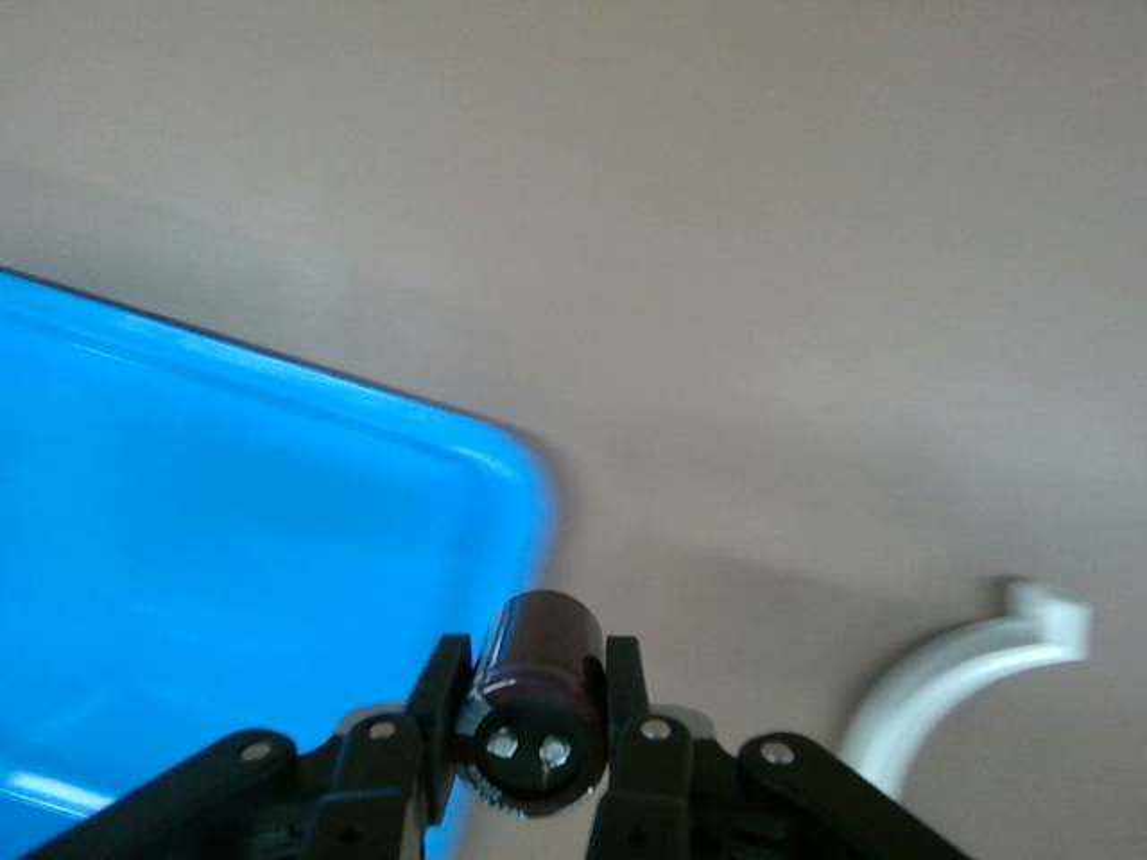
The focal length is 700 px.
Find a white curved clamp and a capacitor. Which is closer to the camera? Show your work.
White curved clamp: at (1045, 631), depth ~ 27.8 cm
Capacitor: at (531, 717), depth ~ 13.2 cm
Compare the depths: 13.2 < 27.8
Closer: capacitor
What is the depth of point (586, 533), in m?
0.31
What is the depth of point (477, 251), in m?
0.30
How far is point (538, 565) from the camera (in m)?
0.31
